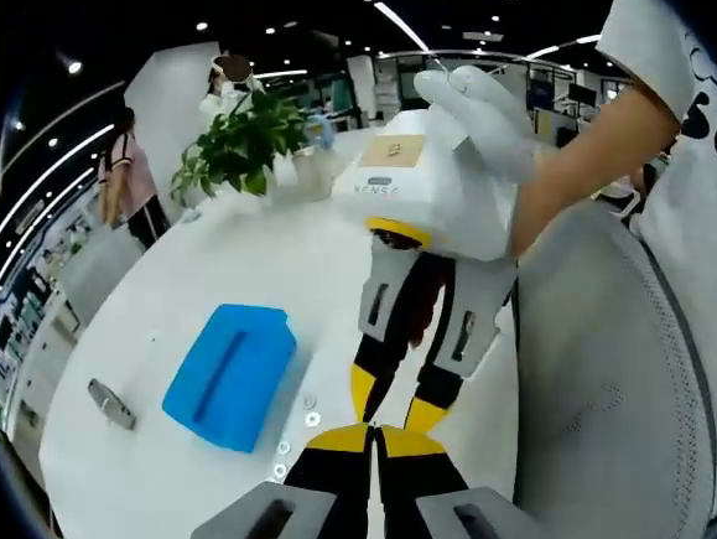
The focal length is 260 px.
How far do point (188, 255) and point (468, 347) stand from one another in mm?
730

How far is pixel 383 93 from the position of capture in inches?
185.71

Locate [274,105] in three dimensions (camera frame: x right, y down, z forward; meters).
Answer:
(-0.222, -0.426, 0.555)

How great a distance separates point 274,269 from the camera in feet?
1.506

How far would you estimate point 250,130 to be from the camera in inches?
20.79

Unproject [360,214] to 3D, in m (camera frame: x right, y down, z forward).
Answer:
(0.001, -0.022, 0.102)

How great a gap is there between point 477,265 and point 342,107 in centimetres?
195.3

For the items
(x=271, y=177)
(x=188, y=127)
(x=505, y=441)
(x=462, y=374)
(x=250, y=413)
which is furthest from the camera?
(x=188, y=127)

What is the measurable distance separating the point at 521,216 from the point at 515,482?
244mm

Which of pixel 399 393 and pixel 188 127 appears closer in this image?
pixel 399 393

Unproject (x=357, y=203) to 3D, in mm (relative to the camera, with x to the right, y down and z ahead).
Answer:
(-1, -25, 98)

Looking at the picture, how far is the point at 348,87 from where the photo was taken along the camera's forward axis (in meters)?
1.582

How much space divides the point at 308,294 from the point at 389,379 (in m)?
0.247

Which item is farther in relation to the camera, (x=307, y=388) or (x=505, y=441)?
(x=307, y=388)

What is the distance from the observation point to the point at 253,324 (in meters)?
0.335

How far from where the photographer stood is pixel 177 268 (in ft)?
1.907

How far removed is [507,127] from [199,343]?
0.362 m

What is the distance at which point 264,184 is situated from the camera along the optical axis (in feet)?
1.974

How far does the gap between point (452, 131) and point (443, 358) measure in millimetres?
109

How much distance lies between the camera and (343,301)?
361 millimetres

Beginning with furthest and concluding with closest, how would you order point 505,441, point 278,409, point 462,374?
1. point 278,409
2. point 505,441
3. point 462,374

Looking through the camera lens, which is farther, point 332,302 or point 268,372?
point 332,302

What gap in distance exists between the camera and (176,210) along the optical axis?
2738mm
